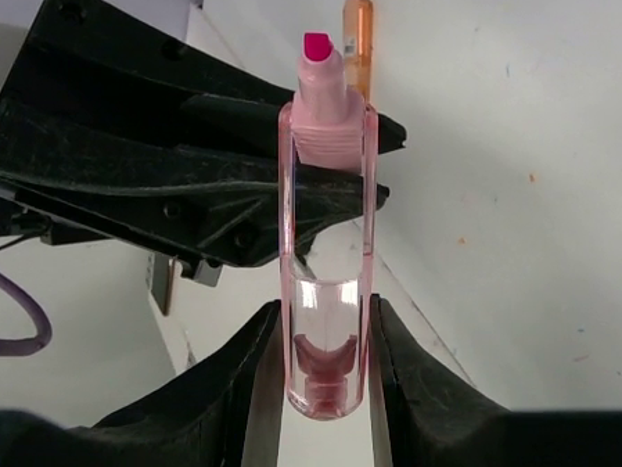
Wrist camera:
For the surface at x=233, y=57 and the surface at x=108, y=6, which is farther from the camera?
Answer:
The surface at x=233, y=57, it's more distant.
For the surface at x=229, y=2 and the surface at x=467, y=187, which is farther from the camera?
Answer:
The surface at x=229, y=2, it's more distant.
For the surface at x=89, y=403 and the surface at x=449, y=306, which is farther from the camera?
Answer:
The surface at x=89, y=403, it's more distant.
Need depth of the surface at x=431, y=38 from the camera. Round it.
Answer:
Roughly 37 cm.
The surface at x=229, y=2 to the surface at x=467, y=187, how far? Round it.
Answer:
I get 41 cm.
